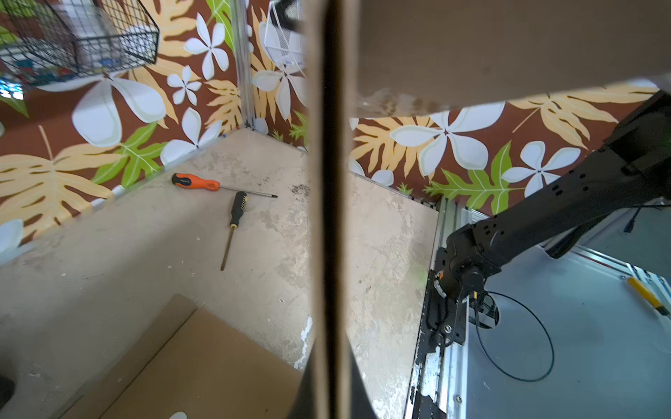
Q: Depth ordering question: the spot at (x=252, y=28) in front of the spot at (x=258, y=101) relative to the camera?
Options: No | Yes
A: Yes
Q: How far do you reckon the spot at (x=195, y=292) is from the spot at (x=123, y=291)?
Options: 0.054 m | 0.116 m | 0.025 m
A: 0.116 m
Q: Does the spot at (x=195, y=292) appear closer to the camera than the spot at (x=306, y=207) in this picture?
Options: No | Yes
A: Yes
Q: Estimate how far the spot at (x=277, y=273) lies from the spot at (x=258, y=101) in the physical scene.
Options: 0.362 m | 0.634 m
A: 0.634 m
Q: Please estimate how far the spot at (x=306, y=207) lies from the spot at (x=252, y=28).
Options: 0.239 m | 0.359 m | 0.541 m | 0.815 m
A: 0.541 m
Q: The spot at (x=277, y=273) — depth?
Options: 0.477 m | 0.791 m
A: 0.477 m
